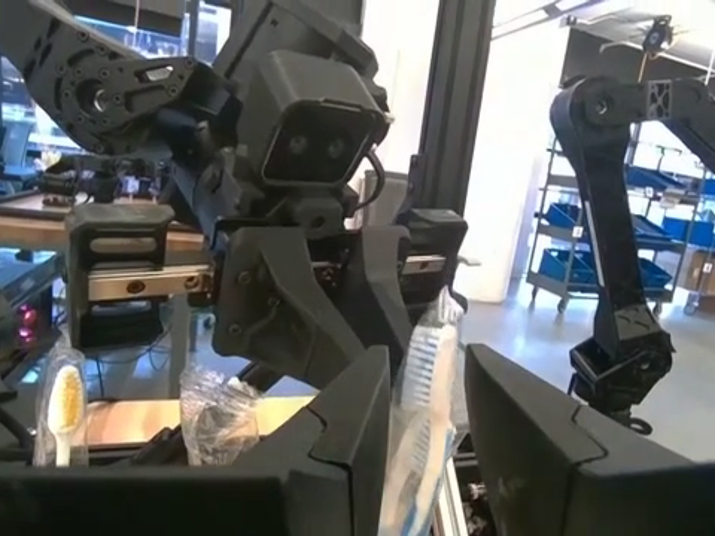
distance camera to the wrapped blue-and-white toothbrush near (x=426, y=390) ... 12.8 centimeters.
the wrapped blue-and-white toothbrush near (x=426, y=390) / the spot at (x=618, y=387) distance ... 45.3 centimeters.
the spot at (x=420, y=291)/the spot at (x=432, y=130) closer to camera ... The spot at (x=420, y=291).
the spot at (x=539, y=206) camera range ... 455.3 centimeters.
